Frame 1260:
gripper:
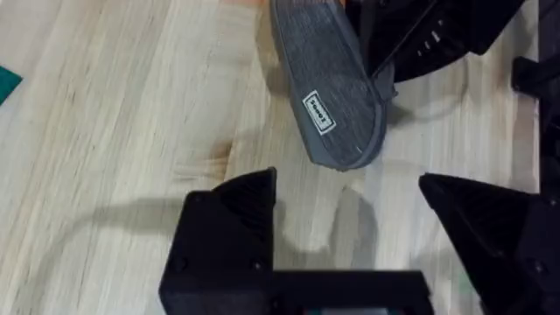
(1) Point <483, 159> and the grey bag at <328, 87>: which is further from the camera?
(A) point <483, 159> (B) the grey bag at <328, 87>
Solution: A
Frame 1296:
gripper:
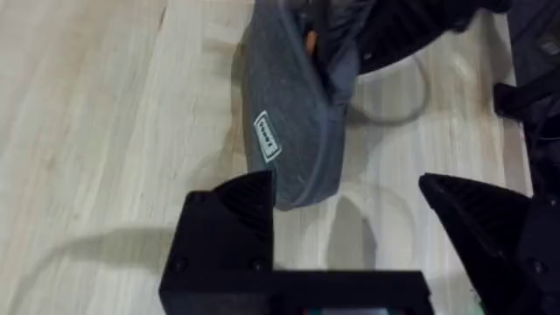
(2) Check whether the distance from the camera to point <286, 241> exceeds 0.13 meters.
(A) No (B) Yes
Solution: B
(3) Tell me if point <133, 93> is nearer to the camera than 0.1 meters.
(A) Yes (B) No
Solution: B
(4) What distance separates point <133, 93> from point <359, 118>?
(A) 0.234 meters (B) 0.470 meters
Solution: A
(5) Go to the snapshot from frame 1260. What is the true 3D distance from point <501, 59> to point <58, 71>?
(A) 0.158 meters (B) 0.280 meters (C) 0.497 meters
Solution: C
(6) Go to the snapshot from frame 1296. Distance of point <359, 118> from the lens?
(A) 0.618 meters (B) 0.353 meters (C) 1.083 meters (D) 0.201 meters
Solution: B
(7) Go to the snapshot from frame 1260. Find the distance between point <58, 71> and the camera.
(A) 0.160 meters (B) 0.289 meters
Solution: B
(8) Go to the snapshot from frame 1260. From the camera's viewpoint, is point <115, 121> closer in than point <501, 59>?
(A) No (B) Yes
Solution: B
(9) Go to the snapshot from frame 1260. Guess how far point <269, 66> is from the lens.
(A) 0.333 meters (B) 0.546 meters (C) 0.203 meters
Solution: A
